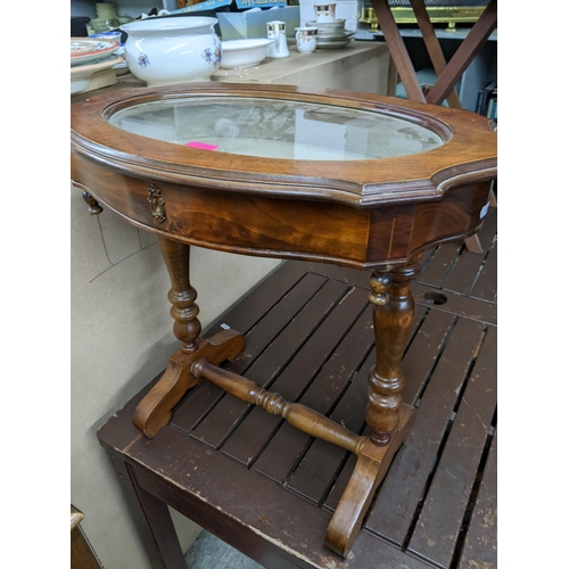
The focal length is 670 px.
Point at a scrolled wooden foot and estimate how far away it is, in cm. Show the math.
Pixel: (364, 486)
Opposite edges: (331, 549), (407, 405)
Apparent span = √((407 - 331)² + (549 - 405)²) = 163 px
Real span ≈ 29.3 cm
Depth = focal length · real span / apparent span = 670 · 29.3 / 163 = 120.4 cm
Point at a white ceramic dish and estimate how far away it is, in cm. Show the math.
Pixel: (172, 49)
Opposite edges: (124, 49), (220, 49)
Apparent span = 220 - 124 = 96 px
Real span ≈ 20.3 cm
Depth = focal length · real span / apparent span = 670 · 20.3 / 96 = 141.7 cm
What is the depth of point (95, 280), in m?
1.371
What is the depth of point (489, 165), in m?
0.971
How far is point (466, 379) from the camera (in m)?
1.515
